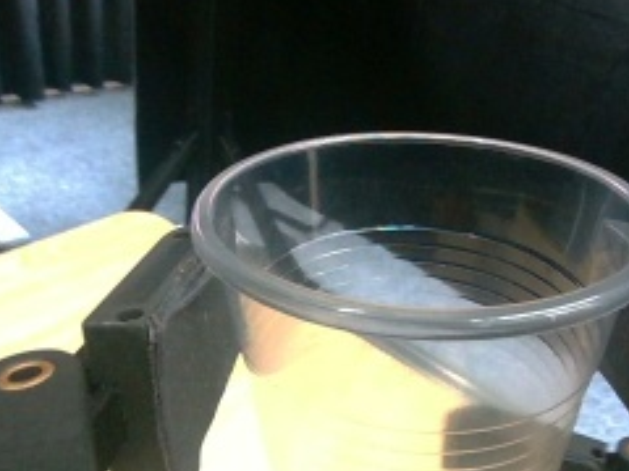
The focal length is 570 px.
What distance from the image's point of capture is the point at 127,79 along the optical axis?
246.6 centimetres

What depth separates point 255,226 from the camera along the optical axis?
0.108 m

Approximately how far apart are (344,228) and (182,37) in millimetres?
1283

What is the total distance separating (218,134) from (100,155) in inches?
25.53

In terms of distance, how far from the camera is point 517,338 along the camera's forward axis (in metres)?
0.064

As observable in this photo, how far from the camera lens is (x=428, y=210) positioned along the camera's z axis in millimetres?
135

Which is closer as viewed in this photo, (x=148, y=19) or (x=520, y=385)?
(x=520, y=385)

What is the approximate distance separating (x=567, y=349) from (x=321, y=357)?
31 mm

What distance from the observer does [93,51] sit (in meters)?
2.270

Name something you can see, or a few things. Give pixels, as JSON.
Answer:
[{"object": "clear plastic cup", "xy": [423, 331]}]

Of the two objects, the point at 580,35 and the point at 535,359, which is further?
the point at 580,35

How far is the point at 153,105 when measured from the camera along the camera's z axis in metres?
1.359

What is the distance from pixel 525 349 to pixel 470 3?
1.122 m

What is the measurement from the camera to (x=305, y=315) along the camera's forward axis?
0.067 meters

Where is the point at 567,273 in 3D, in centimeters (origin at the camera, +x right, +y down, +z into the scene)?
(4.9, 0.7, 10.5)

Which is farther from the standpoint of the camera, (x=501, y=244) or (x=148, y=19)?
(x=148, y=19)

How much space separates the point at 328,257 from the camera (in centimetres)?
12.9

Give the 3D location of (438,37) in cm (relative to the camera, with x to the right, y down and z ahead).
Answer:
(24.9, -39.3, 111.7)
